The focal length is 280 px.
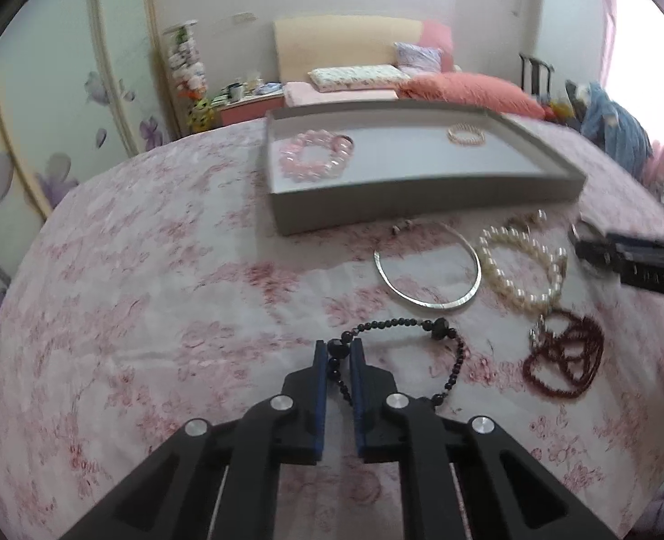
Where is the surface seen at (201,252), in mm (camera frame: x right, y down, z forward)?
(-94, -13, 184)

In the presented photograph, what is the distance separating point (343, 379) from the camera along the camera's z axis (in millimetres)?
122

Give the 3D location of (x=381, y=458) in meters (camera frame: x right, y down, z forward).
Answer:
(0.014, 0.053, 0.065)

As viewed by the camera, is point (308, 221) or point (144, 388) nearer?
point (144, 388)

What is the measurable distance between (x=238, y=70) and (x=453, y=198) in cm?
222.6

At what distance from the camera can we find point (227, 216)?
210 millimetres

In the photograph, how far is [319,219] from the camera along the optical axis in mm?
183

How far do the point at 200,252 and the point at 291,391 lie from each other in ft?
0.451

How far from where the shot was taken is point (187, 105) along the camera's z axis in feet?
5.287

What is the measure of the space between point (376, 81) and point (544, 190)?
177.8 cm

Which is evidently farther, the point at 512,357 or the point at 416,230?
the point at 416,230

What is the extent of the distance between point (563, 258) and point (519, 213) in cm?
6.3

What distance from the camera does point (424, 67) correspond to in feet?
5.624

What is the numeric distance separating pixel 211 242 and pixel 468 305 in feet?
0.582

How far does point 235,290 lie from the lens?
0.160 meters

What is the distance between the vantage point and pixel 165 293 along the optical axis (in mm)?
161

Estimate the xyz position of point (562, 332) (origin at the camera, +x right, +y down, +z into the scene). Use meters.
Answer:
(0.141, 0.037, 0.124)

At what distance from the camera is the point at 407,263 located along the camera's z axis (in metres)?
0.168

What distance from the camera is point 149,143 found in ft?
4.340

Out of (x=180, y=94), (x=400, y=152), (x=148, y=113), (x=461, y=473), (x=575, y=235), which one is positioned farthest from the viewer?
(x=180, y=94)

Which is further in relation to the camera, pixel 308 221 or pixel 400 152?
pixel 400 152

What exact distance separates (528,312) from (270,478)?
0.162m

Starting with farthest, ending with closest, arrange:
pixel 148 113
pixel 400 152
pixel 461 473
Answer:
pixel 148 113 → pixel 400 152 → pixel 461 473
